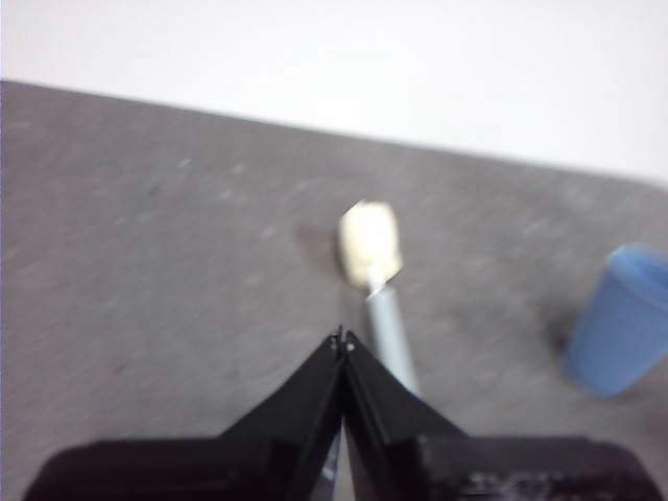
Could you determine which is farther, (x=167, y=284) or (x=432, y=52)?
(x=432, y=52)

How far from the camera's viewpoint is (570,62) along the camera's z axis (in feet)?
2.770

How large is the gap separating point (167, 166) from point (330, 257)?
0.779 feet

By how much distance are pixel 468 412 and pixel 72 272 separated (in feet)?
1.064

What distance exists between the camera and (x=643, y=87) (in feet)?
2.990

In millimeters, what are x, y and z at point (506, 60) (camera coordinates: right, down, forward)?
(282, -327, 814)

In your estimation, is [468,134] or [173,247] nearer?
[173,247]

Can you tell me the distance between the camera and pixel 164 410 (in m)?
0.293

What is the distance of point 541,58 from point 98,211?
0.750m

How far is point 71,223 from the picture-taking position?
42.9 cm

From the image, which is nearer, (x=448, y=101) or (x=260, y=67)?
(x=260, y=67)

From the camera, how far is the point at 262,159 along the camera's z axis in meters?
0.659

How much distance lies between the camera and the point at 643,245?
745 mm

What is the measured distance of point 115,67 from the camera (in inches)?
26.60

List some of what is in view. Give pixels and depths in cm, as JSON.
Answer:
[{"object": "cup", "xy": [618, 319], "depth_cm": 38.7}]

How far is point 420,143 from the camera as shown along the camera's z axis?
87.1 cm

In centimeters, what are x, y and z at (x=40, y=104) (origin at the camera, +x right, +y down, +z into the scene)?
(-39.7, -19.3, 62.6)

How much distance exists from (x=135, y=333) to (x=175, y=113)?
481mm
